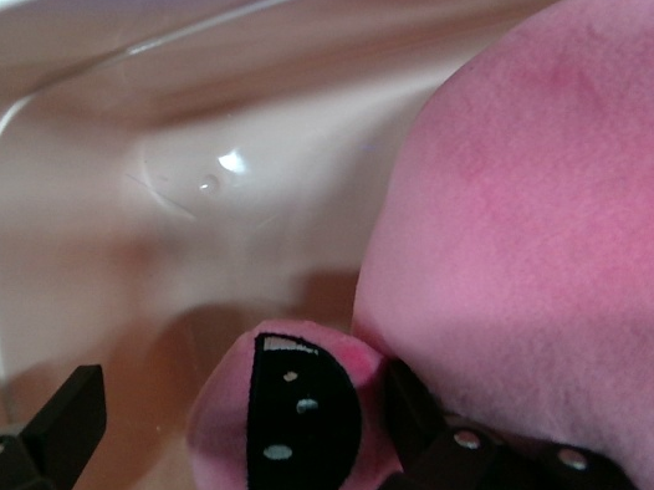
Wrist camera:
What's the left-right separation from the fingertips to the toy at column 517, row 279 in inches? Tell me briefly.
=> Around 2.6 inches to the right.
What is the up/down distance the TCP must travel in the tool frame to align with the toy at column 517, row 279 in inches? Tell me briefly.
=> Approximately 1.8 inches up.
